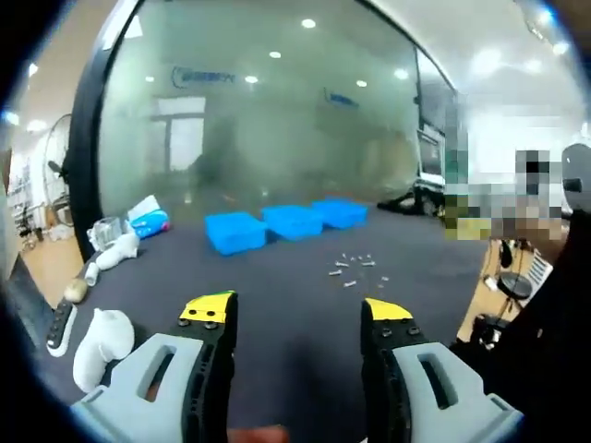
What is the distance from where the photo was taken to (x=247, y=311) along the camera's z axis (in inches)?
9.28

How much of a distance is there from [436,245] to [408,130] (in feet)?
3.508

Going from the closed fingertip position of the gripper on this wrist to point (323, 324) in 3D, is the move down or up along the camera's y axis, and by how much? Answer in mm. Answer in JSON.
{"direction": "down", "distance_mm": 87}

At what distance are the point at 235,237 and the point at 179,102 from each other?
0.515m

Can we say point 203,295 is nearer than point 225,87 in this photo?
Yes

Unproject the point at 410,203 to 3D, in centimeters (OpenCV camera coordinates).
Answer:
(49.1, -5.0, 78.7)

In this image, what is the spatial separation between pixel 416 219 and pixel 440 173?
515mm

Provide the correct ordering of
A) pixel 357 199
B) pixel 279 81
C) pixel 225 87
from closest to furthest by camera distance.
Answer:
pixel 225 87 → pixel 279 81 → pixel 357 199

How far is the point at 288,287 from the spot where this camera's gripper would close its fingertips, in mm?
188

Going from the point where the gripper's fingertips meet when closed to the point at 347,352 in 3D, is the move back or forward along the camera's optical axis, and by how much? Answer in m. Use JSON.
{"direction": "forward", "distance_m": 0.047}

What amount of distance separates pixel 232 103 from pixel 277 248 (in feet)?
1.745

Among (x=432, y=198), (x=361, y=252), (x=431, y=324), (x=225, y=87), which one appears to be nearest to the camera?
(x=431, y=324)

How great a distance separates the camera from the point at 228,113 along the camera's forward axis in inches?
23.30

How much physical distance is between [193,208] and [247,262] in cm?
38.0

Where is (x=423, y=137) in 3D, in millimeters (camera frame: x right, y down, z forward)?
(612, -385, 792)

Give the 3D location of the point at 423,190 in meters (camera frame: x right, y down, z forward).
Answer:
(0.540, -0.106, 0.744)

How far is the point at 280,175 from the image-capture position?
76.1 cm

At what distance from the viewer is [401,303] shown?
9.61 inches

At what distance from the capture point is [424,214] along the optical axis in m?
0.754

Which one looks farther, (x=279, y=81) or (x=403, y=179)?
(x=403, y=179)

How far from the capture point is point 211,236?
0.438 meters

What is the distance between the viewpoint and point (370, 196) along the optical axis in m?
1.070

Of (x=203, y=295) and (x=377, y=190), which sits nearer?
(x=203, y=295)

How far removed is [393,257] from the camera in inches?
15.46

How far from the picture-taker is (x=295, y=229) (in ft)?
1.620

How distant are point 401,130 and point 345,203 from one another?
81.8cm

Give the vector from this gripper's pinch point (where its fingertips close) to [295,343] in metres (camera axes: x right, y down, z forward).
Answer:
(-0.005, 0.096, 0.062)
